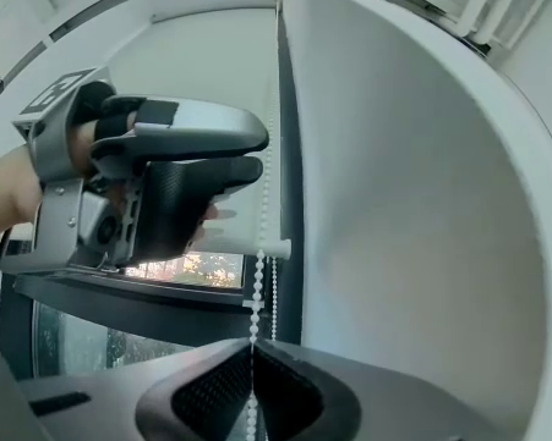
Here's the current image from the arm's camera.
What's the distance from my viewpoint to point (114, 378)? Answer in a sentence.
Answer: The depth of point (114, 378) is 1.4 inches.
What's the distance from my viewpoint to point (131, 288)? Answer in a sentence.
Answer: The depth of point (131, 288) is 9.5 inches.
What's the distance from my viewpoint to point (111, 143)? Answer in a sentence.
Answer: The depth of point (111, 143) is 3.0 inches.
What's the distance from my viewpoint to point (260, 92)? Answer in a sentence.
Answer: The depth of point (260, 92) is 13.6 inches.
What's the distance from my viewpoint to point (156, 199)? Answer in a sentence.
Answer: The depth of point (156, 199) is 4.6 inches.
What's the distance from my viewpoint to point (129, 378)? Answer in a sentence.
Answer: The depth of point (129, 378) is 1.5 inches.
